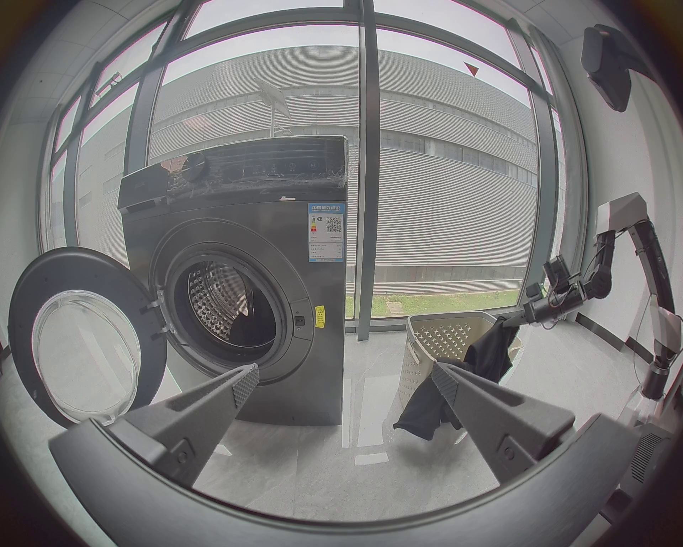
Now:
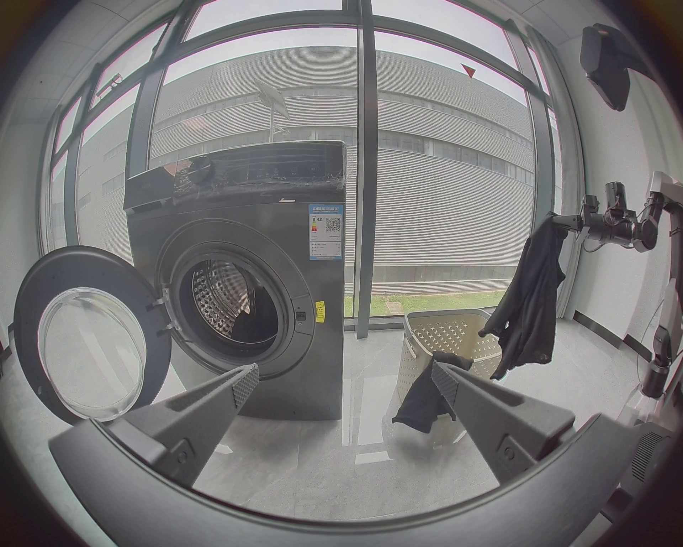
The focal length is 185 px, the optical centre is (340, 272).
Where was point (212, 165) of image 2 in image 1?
[206, 162]
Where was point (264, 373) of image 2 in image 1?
[262, 377]
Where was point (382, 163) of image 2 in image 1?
[384, 162]
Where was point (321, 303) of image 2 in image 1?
[321, 308]
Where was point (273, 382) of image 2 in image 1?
[271, 387]
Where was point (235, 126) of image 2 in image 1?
[234, 123]
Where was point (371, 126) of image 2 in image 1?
[373, 125]
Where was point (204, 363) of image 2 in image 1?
[200, 367]
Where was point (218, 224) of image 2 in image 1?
[213, 224]
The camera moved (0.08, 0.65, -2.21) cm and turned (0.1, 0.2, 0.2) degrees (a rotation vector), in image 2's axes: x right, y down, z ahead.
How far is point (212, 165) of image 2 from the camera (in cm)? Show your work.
In image 1: (206, 162)
Lens distortion: too large to triangulate
Estimated depth ≈ 29.9 cm
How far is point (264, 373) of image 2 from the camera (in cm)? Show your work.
In image 1: (262, 377)
Lens distortion: too large to triangulate
Estimated depth ≈ 47.5 cm
